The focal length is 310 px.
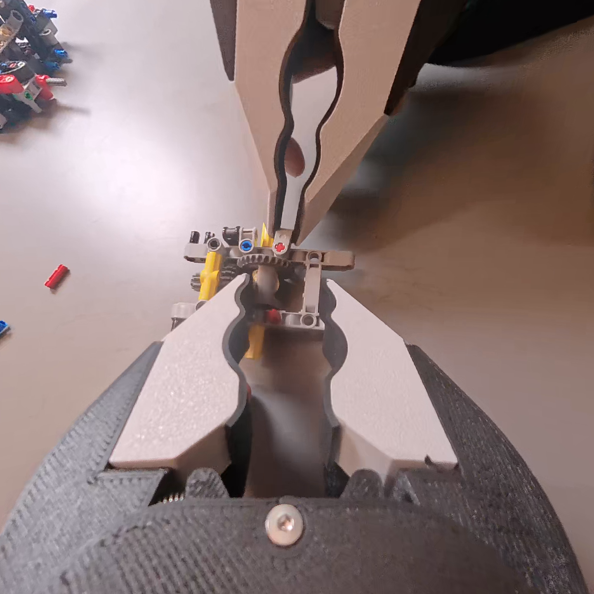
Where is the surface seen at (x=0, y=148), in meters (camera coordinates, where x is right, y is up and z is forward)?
(-0.227, 0.113, 0.237)

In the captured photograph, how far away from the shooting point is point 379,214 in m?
0.182

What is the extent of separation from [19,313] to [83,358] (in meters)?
0.055

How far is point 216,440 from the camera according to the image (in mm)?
66

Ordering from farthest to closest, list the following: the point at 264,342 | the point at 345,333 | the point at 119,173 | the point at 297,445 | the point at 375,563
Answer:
the point at 119,173
the point at 264,342
the point at 297,445
the point at 345,333
the point at 375,563

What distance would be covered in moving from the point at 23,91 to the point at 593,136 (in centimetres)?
37.4

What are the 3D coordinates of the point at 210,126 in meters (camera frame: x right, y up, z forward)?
(-0.061, 0.119, 0.223)

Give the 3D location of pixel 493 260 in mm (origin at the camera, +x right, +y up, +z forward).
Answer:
(100, 19, 164)

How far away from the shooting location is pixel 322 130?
0.421 ft

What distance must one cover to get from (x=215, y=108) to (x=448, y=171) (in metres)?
0.165

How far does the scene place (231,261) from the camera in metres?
0.158

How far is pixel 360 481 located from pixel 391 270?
126mm

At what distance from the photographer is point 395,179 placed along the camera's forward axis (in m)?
0.190

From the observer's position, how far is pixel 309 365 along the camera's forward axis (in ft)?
0.499

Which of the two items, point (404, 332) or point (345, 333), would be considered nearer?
point (345, 333)

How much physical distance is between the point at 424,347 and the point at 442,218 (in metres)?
0.075

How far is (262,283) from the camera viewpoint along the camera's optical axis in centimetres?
14.6

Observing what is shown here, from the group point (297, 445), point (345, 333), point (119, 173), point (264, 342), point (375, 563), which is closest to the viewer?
point (375, 563)

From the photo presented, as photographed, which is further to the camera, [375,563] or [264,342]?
[264,342]

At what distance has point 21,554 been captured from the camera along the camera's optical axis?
0.153ft

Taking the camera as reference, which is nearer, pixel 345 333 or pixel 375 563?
pixel 375 563

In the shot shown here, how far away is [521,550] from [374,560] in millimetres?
26

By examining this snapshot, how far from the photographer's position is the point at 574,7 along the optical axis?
21.5 cm
